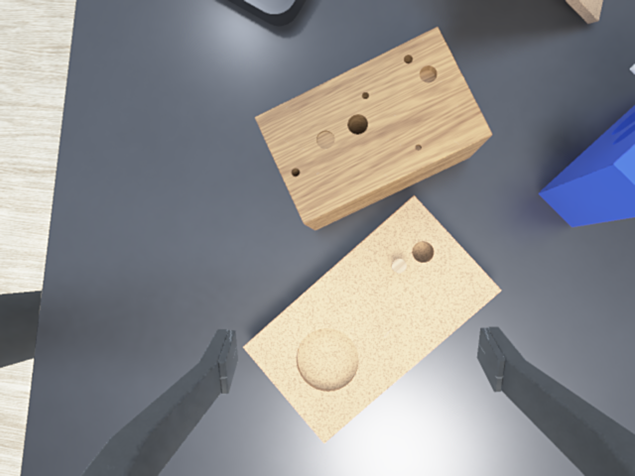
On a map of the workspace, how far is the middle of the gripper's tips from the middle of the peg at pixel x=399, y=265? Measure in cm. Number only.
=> 3.8
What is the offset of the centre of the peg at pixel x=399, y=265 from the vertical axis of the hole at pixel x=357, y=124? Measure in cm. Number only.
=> 11.0
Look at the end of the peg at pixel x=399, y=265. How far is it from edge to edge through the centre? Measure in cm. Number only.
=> 1.2
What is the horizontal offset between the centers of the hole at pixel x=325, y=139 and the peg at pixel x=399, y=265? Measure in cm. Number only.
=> 11.0
